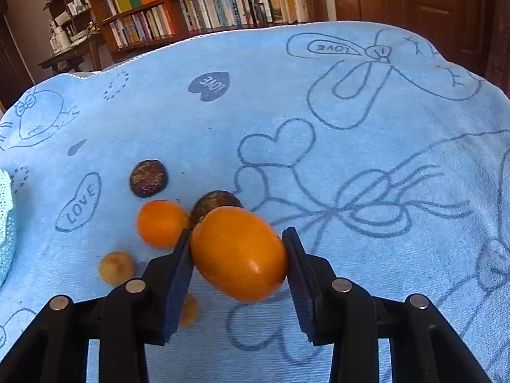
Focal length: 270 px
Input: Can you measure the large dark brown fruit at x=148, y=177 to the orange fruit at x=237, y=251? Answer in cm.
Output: ~16.3 cm
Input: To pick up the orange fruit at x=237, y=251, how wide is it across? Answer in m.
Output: ~0.041 m
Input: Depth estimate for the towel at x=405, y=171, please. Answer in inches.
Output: ~7.6 in
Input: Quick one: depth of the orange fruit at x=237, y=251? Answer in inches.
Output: ~3.8 in
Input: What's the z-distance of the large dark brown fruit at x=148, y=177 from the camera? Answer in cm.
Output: ~23.5 cm
